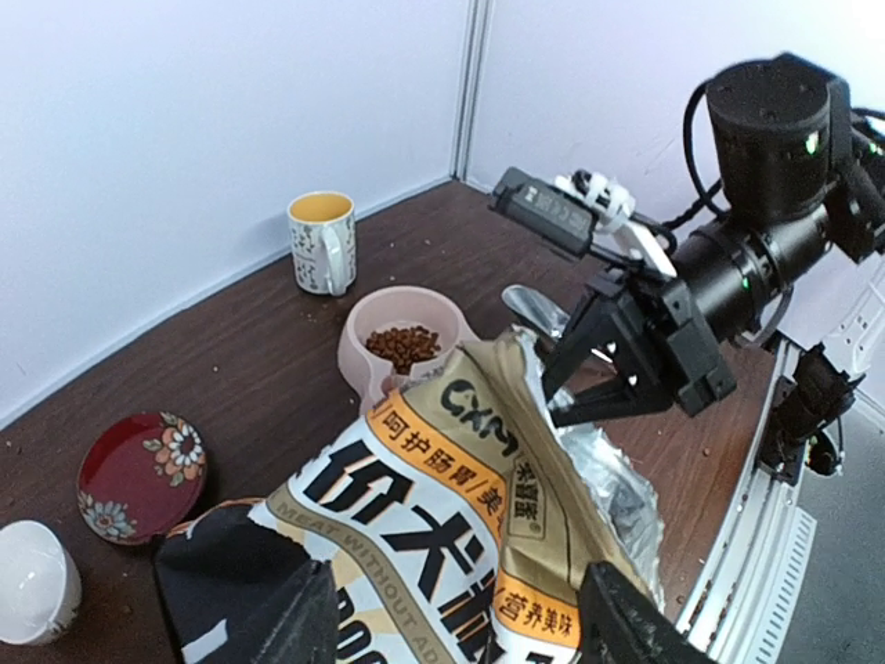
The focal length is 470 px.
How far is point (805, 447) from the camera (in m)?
0.507
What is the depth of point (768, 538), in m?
0.421
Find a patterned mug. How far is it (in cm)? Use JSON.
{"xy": [322, 242], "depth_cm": 55.1}
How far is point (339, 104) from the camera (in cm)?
64.4
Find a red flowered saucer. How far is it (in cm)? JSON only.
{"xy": [138, 475], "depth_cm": 39.7}
